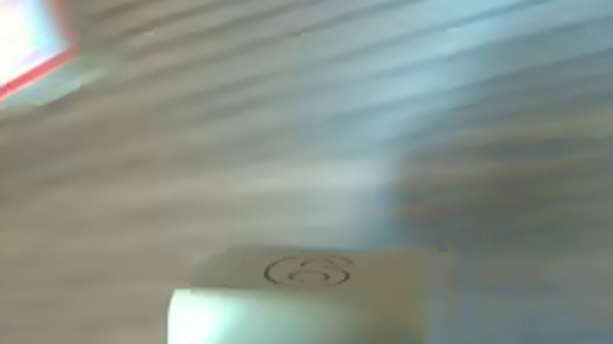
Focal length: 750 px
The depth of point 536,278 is 0.19m.
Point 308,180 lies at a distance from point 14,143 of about 0.10m.
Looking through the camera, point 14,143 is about 0.23m away.
